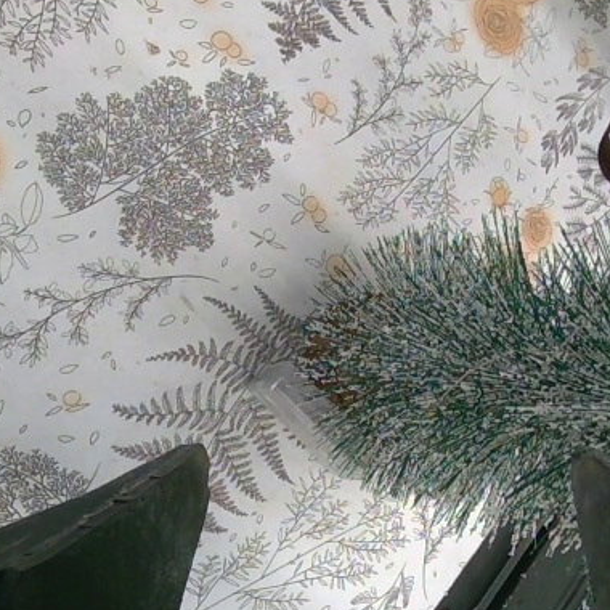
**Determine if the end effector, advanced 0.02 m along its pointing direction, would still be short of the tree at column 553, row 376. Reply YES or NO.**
YES

